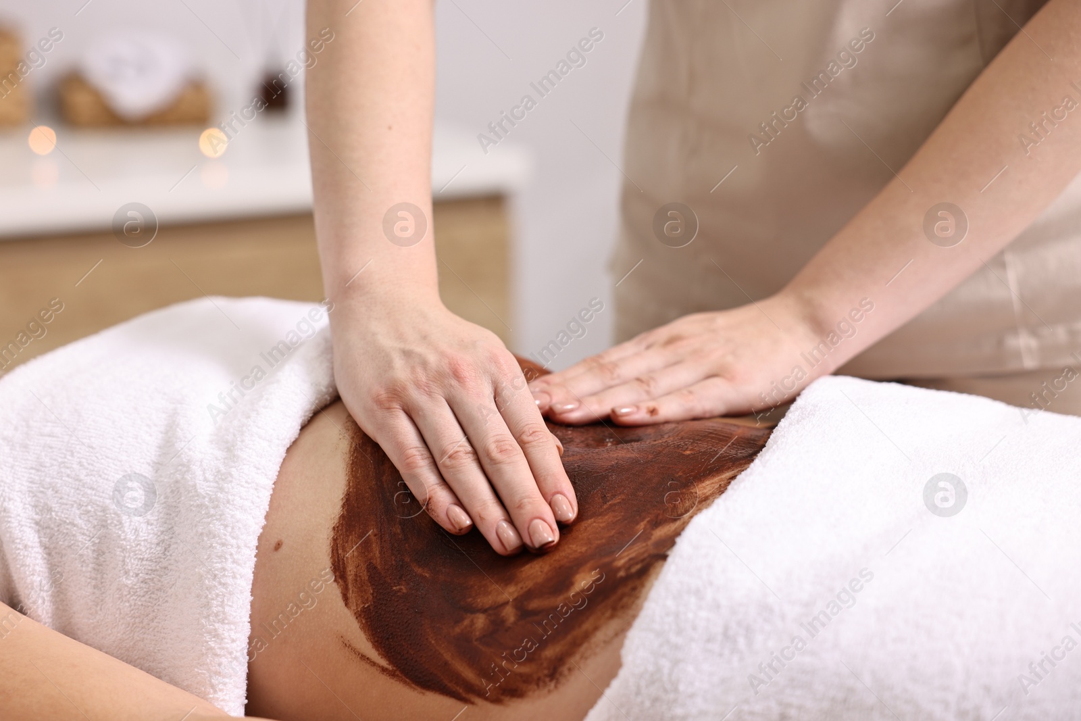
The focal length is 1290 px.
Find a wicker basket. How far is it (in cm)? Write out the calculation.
Position in the image: (104, 115)
Opposite edges: (61, 104), (210, 110)
Span in pixels = √((210 − 61)² + (110 − 104)²) = 149 px
True span ≈ 23.9 cm
Distance = focal length × true span / span in pixels = 1290 × 23.9 / 149 = 206.9 cm
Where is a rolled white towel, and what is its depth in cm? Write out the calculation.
Position in the image: (136, 71)
Opposite edges: (78, 66), (190, 77)
Span in pixels = √((190 − 78)² + (77 − 66)²) = 113 px
True span ≈ 18.0 cm
Distance = focal length × true span / span in pixels = 1290 × 18.0 / 113 = 205.5 cm
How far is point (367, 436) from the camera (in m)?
0.91
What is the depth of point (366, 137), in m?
0.98
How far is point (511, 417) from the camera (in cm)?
87.9
